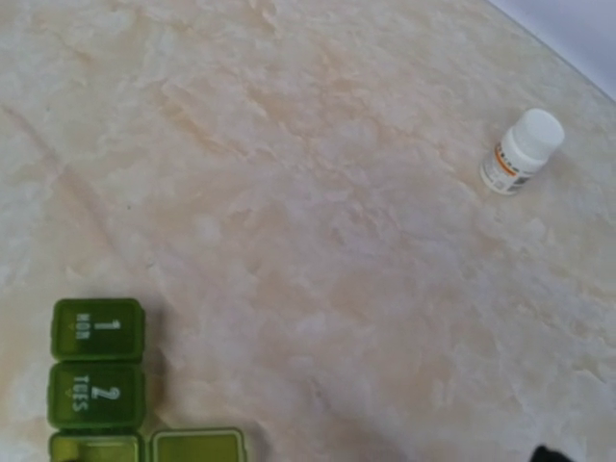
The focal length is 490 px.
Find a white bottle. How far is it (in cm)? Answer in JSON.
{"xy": [529, 143], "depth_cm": 28.2}
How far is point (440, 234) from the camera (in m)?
0.298
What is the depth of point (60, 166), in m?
0.263
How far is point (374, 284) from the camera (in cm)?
27.2
